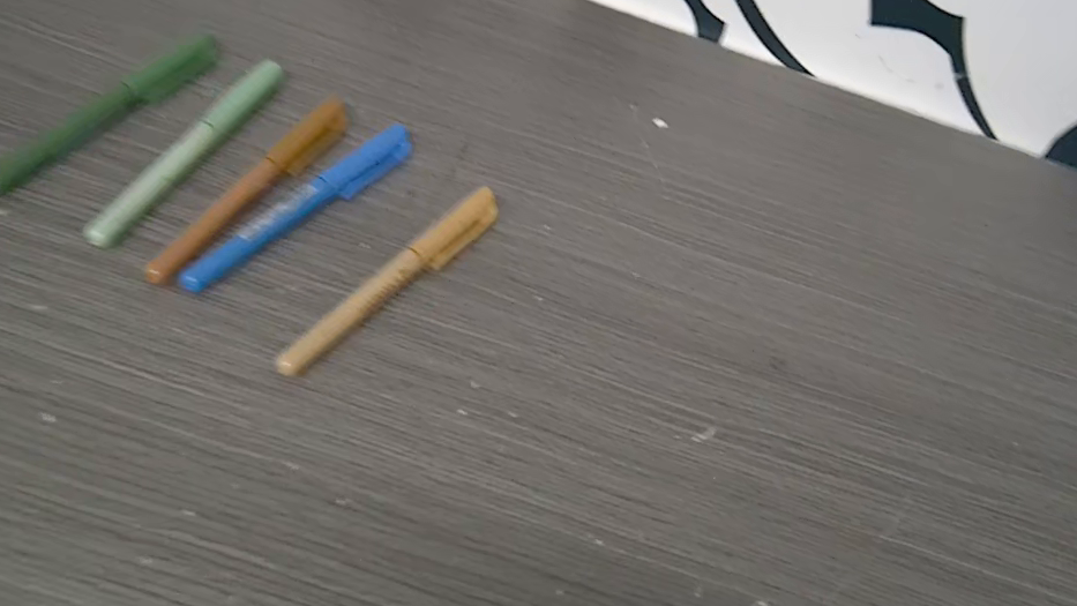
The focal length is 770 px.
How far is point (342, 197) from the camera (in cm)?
40.2
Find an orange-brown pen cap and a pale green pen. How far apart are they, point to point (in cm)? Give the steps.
Orange-brown pen cap: pixel (468, 221), depth ≈ 39.8 cm
Pale green pen: pixel (260, 81), depth ≈ 42.7 cm
Offset in the image plane ≈ 14.0 cm
Depth offset = 42.7 - 39.8 = 2.9 cm
Straight-line distance = sqrt(offset in the image plane^2 + depth offset^2) = sqrt(14.0^2 + 2.9^2) = 14.3 cm
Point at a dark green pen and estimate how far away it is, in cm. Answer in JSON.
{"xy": [167, 72], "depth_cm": 42.3}
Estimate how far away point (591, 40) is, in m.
0.541
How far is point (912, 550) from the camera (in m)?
0.344
